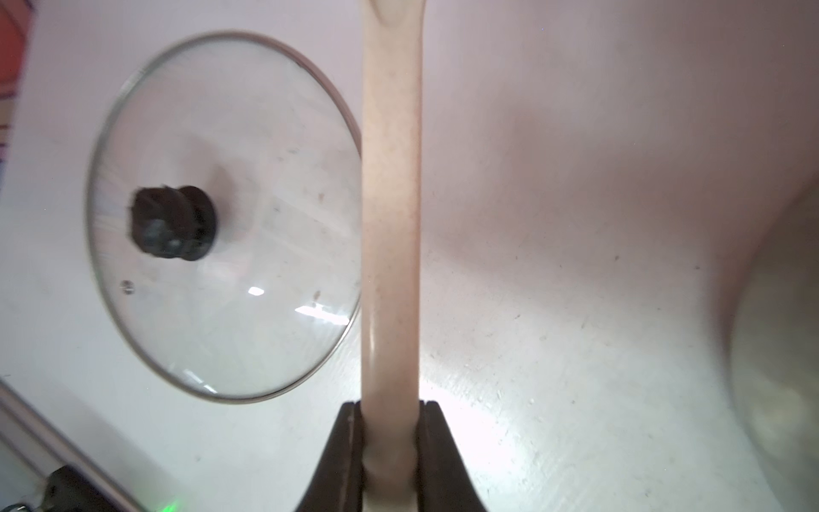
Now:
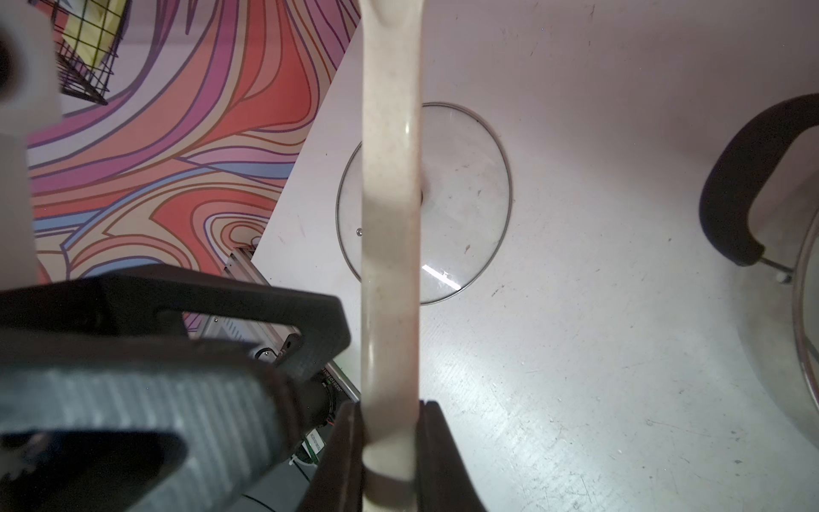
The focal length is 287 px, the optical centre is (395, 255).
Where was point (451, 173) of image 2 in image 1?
[272, 166]
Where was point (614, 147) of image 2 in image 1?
[523, 103]
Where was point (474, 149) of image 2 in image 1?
[303, 119]
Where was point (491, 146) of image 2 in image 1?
[329, 112]
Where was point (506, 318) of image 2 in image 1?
hidden
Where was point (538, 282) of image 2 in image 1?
[433, 343]
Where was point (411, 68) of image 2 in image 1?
moved
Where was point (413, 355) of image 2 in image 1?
moved
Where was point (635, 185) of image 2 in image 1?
[560, 168]
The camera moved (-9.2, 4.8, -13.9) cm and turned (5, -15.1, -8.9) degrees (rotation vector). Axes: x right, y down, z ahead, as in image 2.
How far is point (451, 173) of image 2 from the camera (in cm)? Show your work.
Match in image 1: (272, 166)
Lens distortion: small
With the camera's turn undone = (272, 166) rotated by (-5, 15.1, 8.9) degrees = (367, 187)
Parallax in x = 367 - 451 = -84 px
Pixels from centre = 367 - 395 = -28 px
Depth = (focal length * move right - pixels from centre * move ahead) / parallax = (287 * (-9.2) - (-28) * (-13.9)) / (-84) = (-2640.4 - 389.2) / (-84) = -3029.6 / (-84) = 36.1 cm
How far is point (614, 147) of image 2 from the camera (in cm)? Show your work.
Match in image 1: (523, 103)
Lens distortion: small, but non-square pixels can throw off triangulation
Depth ~ 28.1 cm
